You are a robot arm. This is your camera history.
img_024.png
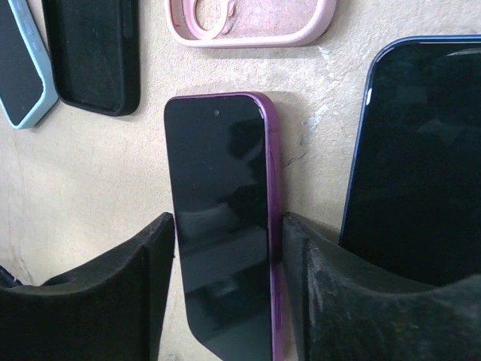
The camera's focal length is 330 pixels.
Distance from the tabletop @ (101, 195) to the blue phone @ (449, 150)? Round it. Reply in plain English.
About 21 centimetres apart.
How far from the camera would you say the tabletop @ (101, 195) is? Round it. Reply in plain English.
24 centimetres.
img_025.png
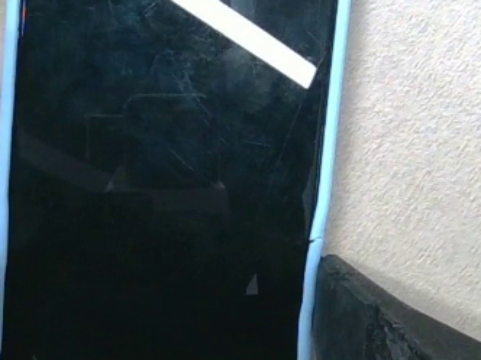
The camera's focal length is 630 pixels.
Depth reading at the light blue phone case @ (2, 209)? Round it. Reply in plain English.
Depth: 14 centimetres.
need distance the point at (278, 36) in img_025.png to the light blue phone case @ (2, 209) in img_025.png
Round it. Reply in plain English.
They're about 7 centimetres apart.
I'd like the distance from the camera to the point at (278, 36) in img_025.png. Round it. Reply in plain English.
Looks like 14 centimetres.
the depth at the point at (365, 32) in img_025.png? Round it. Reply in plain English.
The camera is 15 centimetres from the point at (365, 32) in img_025.png.
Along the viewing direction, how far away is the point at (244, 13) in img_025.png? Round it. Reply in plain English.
The depth is 14 centimetres.
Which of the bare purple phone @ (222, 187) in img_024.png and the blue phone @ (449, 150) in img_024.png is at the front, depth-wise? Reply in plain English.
The blue phone, by the look of it.
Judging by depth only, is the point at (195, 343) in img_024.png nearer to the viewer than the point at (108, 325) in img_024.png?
No
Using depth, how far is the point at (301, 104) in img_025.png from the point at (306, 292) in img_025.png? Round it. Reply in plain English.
Around 4 centimetres.
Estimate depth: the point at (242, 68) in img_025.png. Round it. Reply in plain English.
The camera is 14 centimetres from the point at (242, 68) in img_025.png.
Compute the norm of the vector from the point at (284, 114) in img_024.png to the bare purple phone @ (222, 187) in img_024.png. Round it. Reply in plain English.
I'd say 4 centimetres.
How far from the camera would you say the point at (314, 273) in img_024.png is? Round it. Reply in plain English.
The point at (314, 273) in img_024.png sits about 9 centimetres away.
